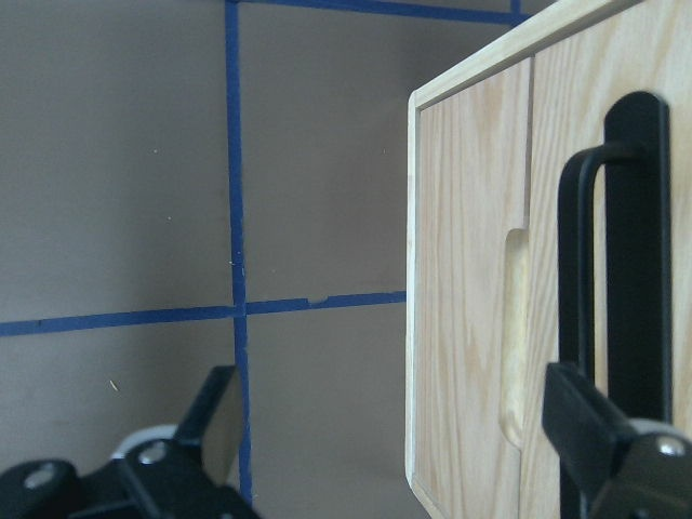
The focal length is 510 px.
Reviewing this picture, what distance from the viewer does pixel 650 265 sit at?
192 mm

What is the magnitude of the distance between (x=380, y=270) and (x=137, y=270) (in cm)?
19.0

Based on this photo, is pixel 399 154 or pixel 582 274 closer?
pixel 582 274

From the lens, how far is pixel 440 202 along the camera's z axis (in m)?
0.371

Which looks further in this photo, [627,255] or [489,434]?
[489,434]

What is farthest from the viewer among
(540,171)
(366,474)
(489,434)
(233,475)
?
(366,474)

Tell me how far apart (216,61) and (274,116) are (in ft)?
0.187

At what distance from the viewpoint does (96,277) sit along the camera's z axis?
1.211ft

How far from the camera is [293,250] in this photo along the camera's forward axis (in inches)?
15.99

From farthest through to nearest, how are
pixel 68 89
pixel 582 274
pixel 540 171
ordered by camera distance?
1. pixel 68 89
2. pixel 540 171
3. pixel 582 274

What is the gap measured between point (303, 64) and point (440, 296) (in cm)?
20.9

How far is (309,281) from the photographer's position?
41.2 cm

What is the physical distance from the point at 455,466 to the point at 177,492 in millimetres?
308

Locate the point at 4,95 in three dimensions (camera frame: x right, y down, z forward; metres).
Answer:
(-0.239, -0.111, 0.343)

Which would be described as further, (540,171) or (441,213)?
(441,213)

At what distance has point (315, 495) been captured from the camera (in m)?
0.430

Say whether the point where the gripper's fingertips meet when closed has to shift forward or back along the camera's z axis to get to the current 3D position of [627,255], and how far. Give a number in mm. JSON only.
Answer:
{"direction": "forward", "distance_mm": 42}

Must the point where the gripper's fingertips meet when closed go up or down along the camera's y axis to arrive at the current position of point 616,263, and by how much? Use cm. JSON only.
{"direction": "up", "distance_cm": 3.6}

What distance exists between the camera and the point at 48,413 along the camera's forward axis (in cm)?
36.9

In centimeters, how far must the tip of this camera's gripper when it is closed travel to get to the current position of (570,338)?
8.2

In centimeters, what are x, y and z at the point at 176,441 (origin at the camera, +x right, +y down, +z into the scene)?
(-3.8, 3.9, 10.8)

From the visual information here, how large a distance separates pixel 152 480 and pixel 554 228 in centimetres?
21.6

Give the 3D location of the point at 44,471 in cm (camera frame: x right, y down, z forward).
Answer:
(-5.8, 4.0, 9.4)

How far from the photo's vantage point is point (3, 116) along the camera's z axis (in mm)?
345

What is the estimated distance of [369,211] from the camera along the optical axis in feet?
1.378

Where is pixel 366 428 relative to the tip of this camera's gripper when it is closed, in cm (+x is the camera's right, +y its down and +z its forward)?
(-0.2, 10.9, 27.7)

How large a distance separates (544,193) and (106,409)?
34.1cm
